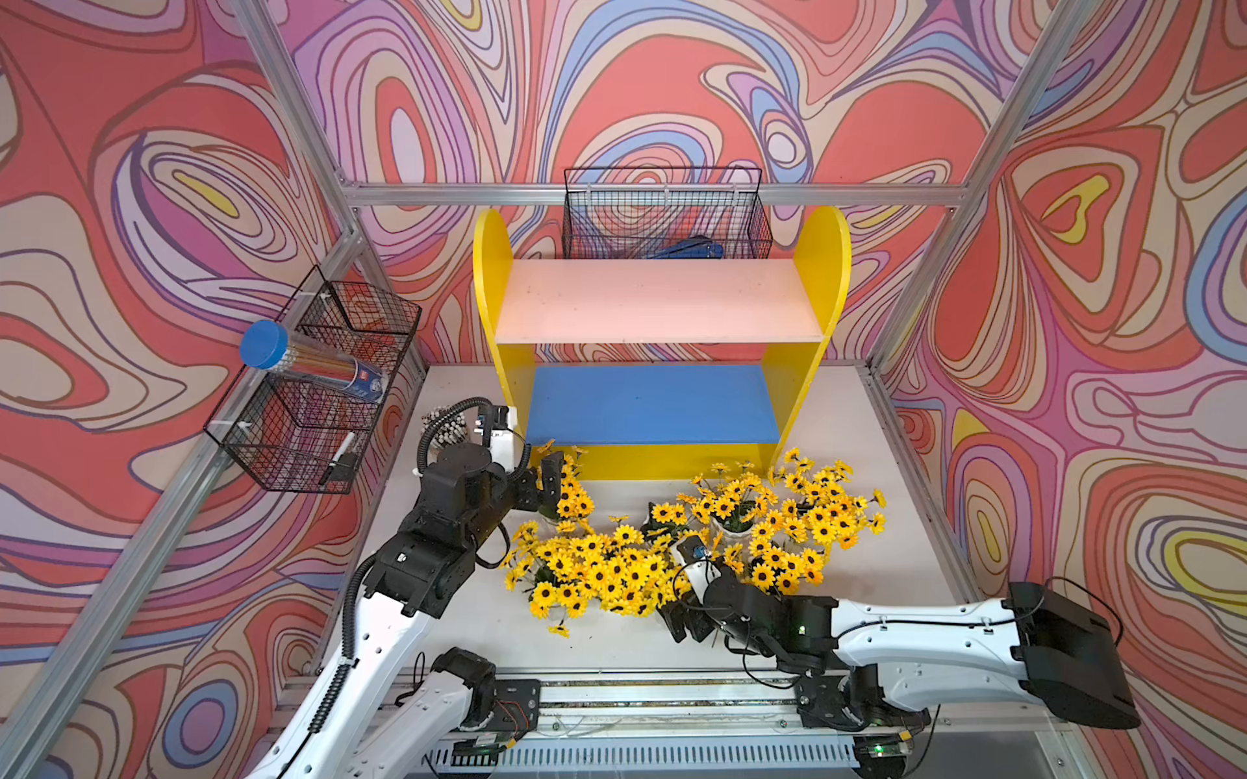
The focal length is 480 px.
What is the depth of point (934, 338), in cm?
104.0
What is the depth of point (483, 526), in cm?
57.7
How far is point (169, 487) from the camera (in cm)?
57.6
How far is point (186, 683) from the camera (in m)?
0.60
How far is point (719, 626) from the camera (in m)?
0.59
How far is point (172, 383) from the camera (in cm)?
58.7
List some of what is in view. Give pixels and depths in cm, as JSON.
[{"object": "blue item in rear basket", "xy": [703, 247], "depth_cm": 87.8}, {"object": "blue capped pencil tube", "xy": [265, 345], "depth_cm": 64.0}]
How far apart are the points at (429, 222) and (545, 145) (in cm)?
29.1
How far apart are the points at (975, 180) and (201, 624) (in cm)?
141.5
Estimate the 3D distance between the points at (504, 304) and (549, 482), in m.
0.31
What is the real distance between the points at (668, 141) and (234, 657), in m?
1.07
